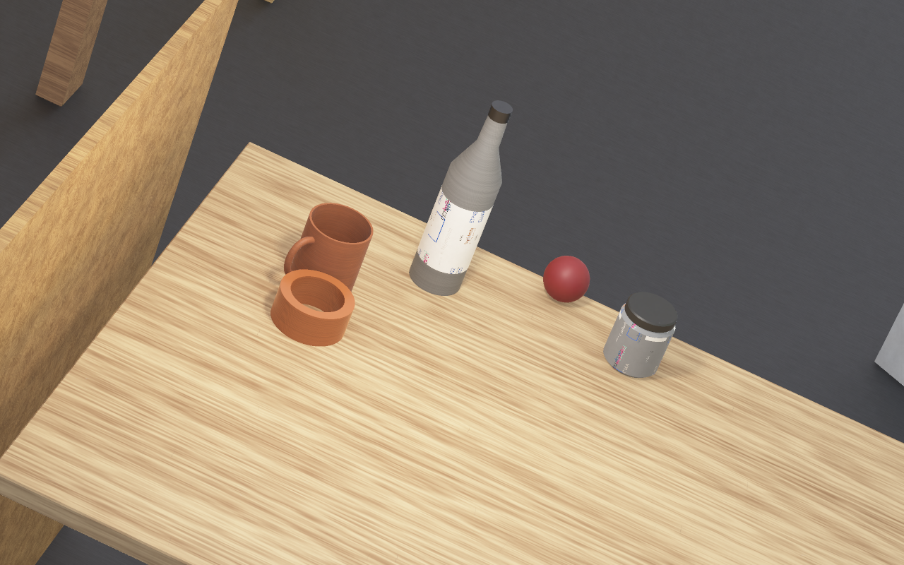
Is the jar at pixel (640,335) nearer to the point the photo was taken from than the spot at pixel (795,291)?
Yes
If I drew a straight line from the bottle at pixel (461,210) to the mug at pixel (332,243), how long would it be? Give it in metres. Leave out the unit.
0.19
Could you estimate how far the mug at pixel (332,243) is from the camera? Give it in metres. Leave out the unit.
4.22
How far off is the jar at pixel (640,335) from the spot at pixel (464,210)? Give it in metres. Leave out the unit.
0.30
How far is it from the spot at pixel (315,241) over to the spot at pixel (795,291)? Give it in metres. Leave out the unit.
2.17
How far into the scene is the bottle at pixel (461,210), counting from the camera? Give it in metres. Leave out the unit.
4.29
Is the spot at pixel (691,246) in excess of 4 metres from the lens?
Yes
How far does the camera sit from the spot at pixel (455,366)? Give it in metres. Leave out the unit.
4.25
